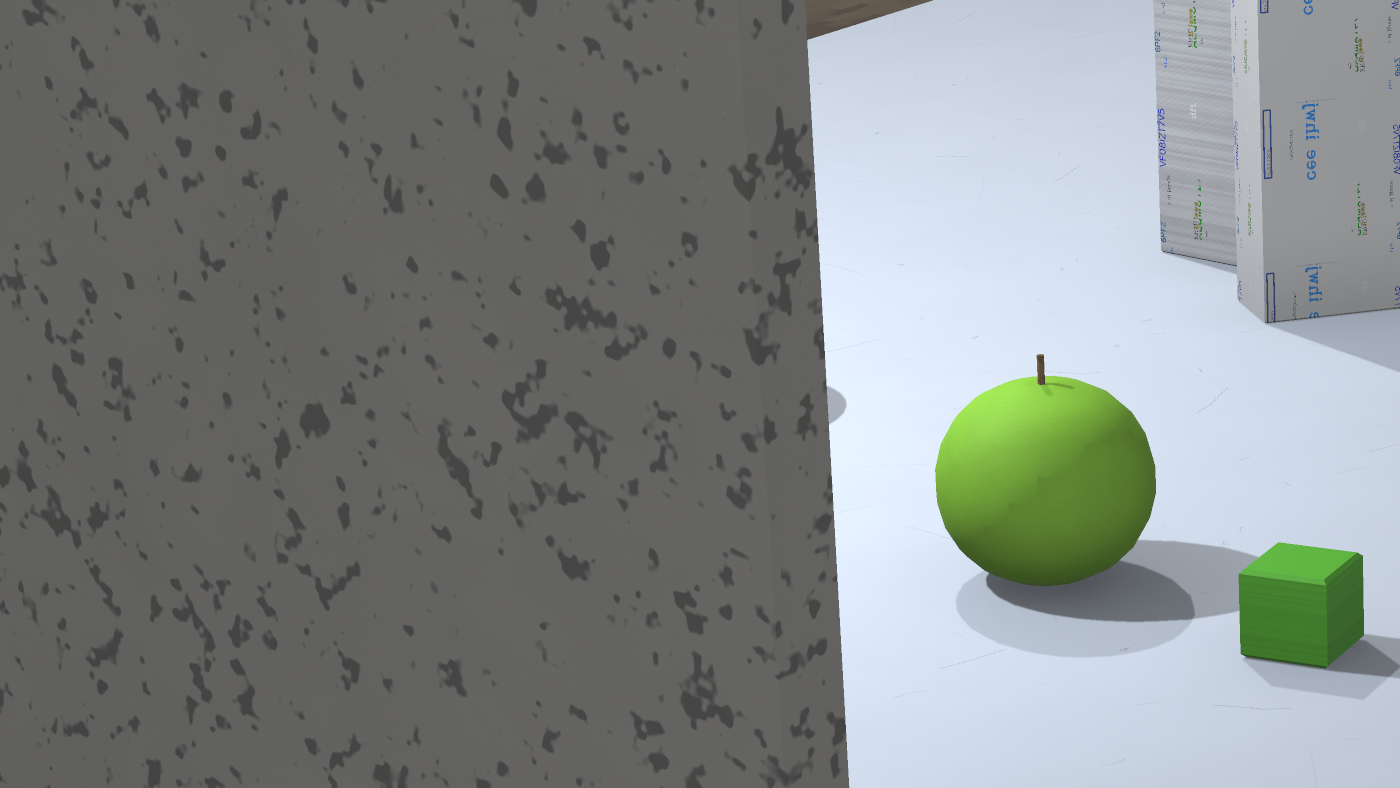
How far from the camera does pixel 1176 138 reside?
176.9 cm

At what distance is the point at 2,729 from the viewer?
0.998 m

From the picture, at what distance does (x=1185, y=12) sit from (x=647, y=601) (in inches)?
37.81

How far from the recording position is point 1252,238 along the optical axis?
5.513 ft

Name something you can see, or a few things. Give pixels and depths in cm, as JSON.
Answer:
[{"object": "block", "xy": [1301, 604], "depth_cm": 130.2}]

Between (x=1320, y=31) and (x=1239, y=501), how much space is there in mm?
263

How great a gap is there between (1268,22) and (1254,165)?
6.2 centimetres

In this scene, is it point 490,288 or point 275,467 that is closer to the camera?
point 490,288

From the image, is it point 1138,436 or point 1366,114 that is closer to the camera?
point 1138,436

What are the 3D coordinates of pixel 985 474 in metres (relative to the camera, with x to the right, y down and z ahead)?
(0.096, 0.027, 1.364)

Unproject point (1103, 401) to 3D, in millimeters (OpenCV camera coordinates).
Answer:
(136, 3, 1378)

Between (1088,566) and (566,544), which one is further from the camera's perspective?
(1088,566)

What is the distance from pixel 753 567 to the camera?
2.664 ft

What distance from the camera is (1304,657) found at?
1307 millimetres

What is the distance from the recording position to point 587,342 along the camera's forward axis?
0.826 m

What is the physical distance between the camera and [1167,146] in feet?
5.819

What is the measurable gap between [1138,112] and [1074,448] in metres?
0.709

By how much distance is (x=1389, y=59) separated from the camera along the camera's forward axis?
1.654 m
